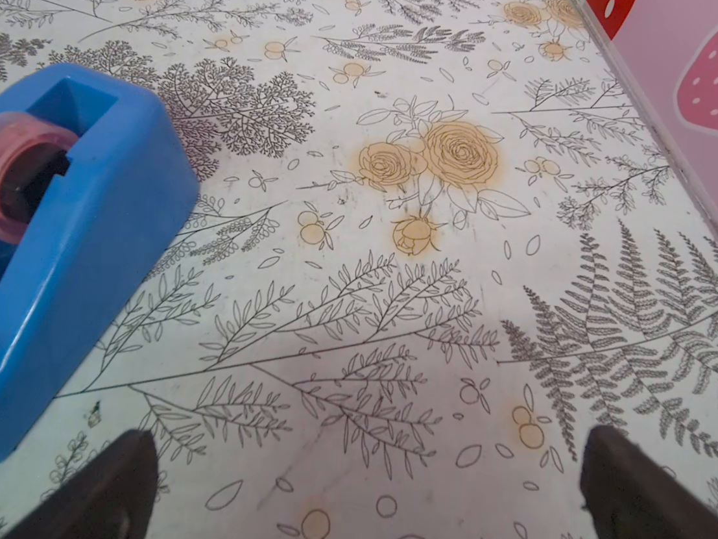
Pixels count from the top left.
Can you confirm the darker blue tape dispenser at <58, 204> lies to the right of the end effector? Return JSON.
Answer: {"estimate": false}
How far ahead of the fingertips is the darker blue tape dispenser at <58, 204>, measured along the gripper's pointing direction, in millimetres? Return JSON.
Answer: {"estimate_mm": 56}
